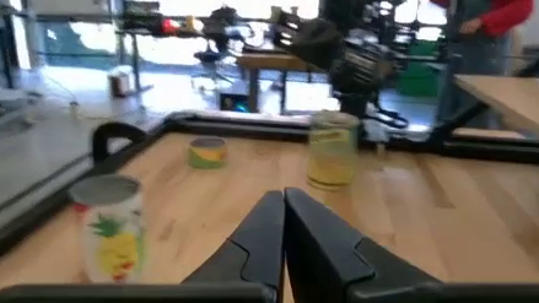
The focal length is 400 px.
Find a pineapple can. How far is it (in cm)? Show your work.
Pixel: (106, 194)
Edges: (82, 232), (143, 226)
Apparent size = √((143 − 82)² + (232 − 226)²) = 61 px
Physical size ≈ 5.3 cm
Distance from the camera = focal length × physical size / apparent size = 400 × 5.3 / 61 = 34.8 cm
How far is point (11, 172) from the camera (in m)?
2.66
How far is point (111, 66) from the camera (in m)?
4.45
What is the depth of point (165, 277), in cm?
37.9
